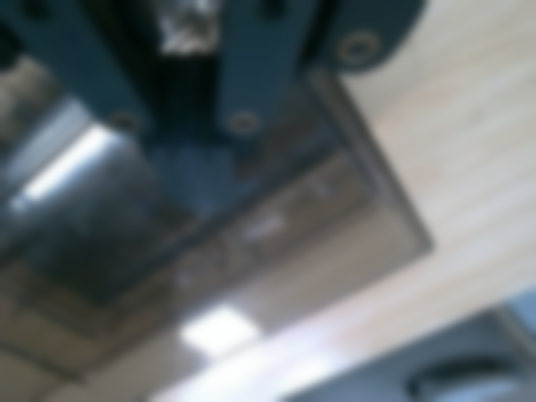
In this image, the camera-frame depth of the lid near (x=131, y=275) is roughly 262 millimetres.
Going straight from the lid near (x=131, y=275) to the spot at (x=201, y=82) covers 216 millimetres.
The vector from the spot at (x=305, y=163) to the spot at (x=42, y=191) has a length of 165 millimetres.
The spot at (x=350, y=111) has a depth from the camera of 94 millimetres.
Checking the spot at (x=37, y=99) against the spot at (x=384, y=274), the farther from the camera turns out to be the spot at (x=37, y=99).
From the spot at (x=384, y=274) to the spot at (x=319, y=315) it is 185 millimetres.
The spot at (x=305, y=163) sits 230 millimetres from the camera.
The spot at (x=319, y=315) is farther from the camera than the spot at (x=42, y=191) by 114 millimetres.
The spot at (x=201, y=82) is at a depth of 82 millimetres.
